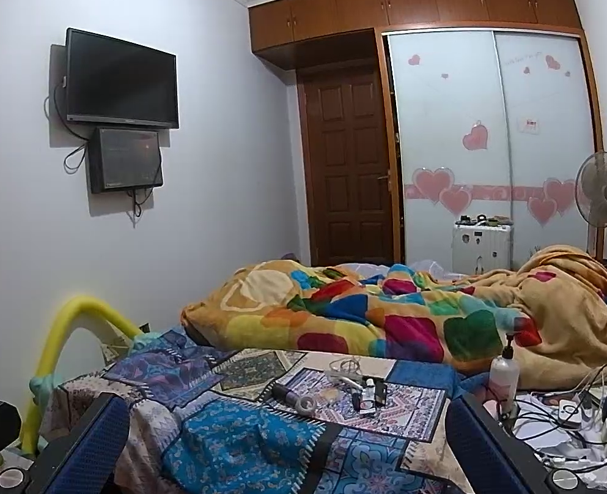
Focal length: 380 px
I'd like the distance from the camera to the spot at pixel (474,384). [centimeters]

73.1cm

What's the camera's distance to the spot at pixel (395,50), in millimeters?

2404mm

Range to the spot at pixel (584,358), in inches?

29.0in

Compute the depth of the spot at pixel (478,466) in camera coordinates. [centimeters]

9.1cm

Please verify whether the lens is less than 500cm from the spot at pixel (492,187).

yes

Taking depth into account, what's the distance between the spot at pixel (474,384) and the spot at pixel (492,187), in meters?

1.954m

